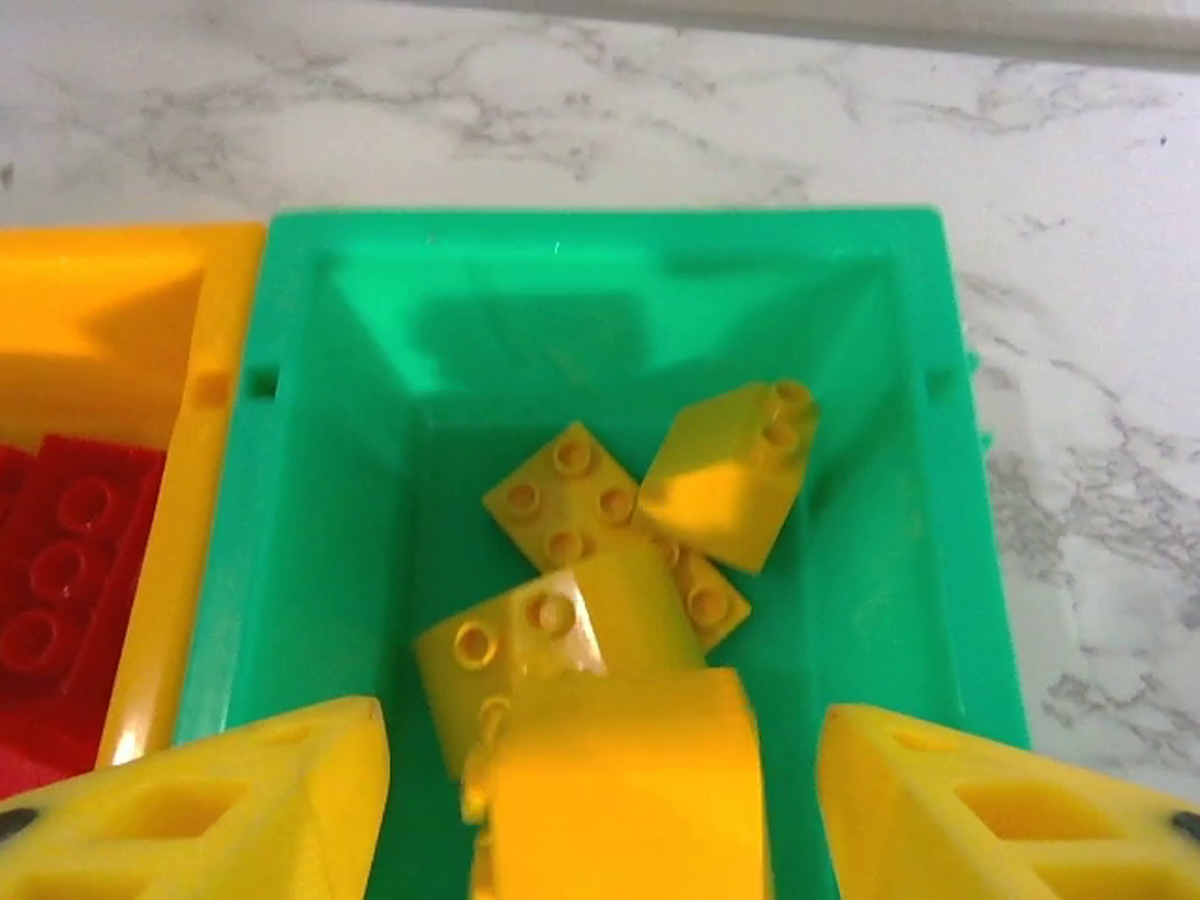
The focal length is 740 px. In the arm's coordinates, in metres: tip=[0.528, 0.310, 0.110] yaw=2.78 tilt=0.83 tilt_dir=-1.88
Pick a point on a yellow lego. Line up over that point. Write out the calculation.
Yellow lego: at (722, 482)
Spot straight below the gripper: (626, 751)
Gap right in the picture ≈ 0.022 m
Gap up in the picture ≈ 0.053 m
Picture right, in the arm's axes = (cos(yaw), sin(yaw)) = (cos(2.78), sin(2.78)) = (-0.935, 0.354)
Picture up, in the arm's axes = (-sin(yaw), cos(yaw)) = (-0.354, -0.935)
Move = gap right × picture right + gap up × picture up = 0.022 × (-0.935, 0.354) + 0.053 × (-0.354, -0.935) = (-0.039, -0.042) m
Target = tip + move = (0.528, 0.310) + (-0.039, -0.042) = (0.489, 0.268) m
Length of the move = √((-0.039)² + (-0.042)²) = 0.057 m
Lined up before moving (within 0.02 m)? 0.057 ≥ 0.02, so no
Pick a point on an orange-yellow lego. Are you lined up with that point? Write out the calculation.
Orange-yellow lego: at (602, 617)
Spot straight below the gripper: (626, 751)
Gap right in the picture ≈ -0.003 m
Gap up in the picture ≈ 0.026 m
Picture right, in the arm's axes = (cos(yaw), sin(yaw)) = (cos(2.78), sin(2.78)) = (-0.935, 0.354)
Picture up, in the arm's axes = (-sin(yaw), cos(yaw)) = (-0.354, -0.935)
Move = gap right × picture right + gap up × picture up = -0.003 × (-0.935, 0.354) + 0.026 × (-0.354, -0.935) = (-0.006, -0.025) m
Target = tip + move = (0.528, 0.310) + (-0.006, -0.025) = (0.522, 0.285) m
Length of the move = √((-0.006)² + (-0.025)²) = 0.026 m
Lined up (within 0.02 m)? 0.026 ≥ 0.02, so no
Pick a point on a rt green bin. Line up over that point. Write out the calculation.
Rt green bin: at (426, 345)
Spot straight below the gripper: (626, 751)
Gap right in the picture ≈ -0.041 m
Gap up in the picture ≈ 0.080 m
Picture right, in the arm's axes = (cos(yaw), sin(yaw)) = (cos(2.78), sin(2.78)) = (-0.935, 0.354)
Picture up, in the arm's axes = (-sin(yaw), cos(yaw)) = (-0.354, -0.935)
Move = gap right × picture right + gap up × picture up = -0.041 × (-0.935, 0.354) + 0.080 × (-0.354, -0.935) = (0.010, -0.089) m
Target = tip + move = (0.528, 0.310) + (0.010, -0.089) = (0.538, 0.221) m
Length of the move = √(0.010² + (-0.089)²) = 0.090 m
Lined up before moving (within 0.02 m)? 0.090 ≥ 0.02, so no
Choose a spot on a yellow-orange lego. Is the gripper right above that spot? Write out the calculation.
Yellow-orange lego: at (565, 507)
Spot straight below the gripper: (626, 751)
Gap right in the picture ≈ -0.014 m
Gap up in the picture ≈ 0.056 m
Picture right, in the arm's axes = (cos(yaw), sin(yaw)) = (cos(2.78), sin(2.78)) = (-0.935, 0.354)
Picture up, in the arm's axes = (-sin(yaw), cos(yaw)) = (-0.354, -0.935)
Move = gap right × picture right + gap up × picture up = -0.014 × (-0.935, 0.354) + 0.056 × (-0.354, -0.935) = (-0.007, -0.057) m
Target = tip + move = (0.528, 0.310) + (-0.007, -0.057) = (0.521, 0.253) m
Length of the move = √((-0.007)² + (-0.057)²) = 0.057 m
Lined up (within 0.02 m)? 0.057 ≥ 0.02, so no
